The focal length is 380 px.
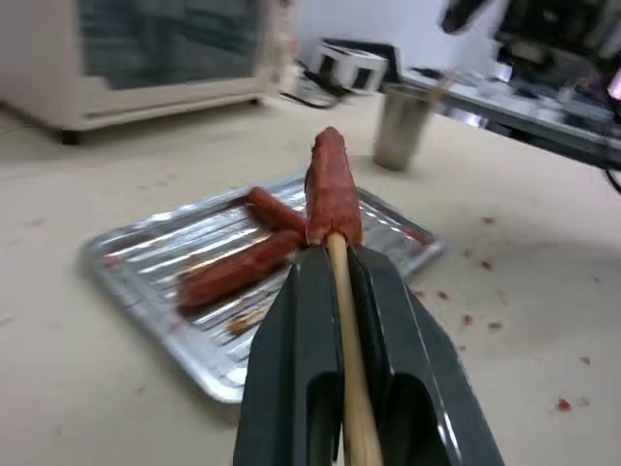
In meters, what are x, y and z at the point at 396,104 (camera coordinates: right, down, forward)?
(0.097, -0.141, 0.415)

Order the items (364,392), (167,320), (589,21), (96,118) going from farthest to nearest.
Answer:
(96,118) > (589,21) > (167,320) > (364,392)

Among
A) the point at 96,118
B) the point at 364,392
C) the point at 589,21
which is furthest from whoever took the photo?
the point at 96,118

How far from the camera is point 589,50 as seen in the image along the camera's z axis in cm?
22.0

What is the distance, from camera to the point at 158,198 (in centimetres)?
29.2

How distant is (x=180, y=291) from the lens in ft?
0.621

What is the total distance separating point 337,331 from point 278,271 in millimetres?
169

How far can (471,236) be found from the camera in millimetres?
329

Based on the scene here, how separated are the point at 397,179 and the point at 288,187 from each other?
5.88 inches

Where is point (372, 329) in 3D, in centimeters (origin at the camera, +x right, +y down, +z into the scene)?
(1.1, 1.7, 6.7)

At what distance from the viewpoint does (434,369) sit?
0.061 meters

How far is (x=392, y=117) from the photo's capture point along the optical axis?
424 mm

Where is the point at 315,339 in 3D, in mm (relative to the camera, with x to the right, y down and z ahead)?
(1, 17, 63)

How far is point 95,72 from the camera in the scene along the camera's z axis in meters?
0.310

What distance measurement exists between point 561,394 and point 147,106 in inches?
15.30

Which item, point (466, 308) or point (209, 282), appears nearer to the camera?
point (209, 282)

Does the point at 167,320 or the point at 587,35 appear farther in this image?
the point at 587,35

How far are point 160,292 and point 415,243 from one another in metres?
0.190

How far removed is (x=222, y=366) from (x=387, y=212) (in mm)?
205

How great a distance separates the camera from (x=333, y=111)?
0.616m

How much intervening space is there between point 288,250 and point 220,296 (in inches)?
2.12

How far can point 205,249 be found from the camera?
0.785ft

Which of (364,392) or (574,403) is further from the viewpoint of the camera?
(574,403)
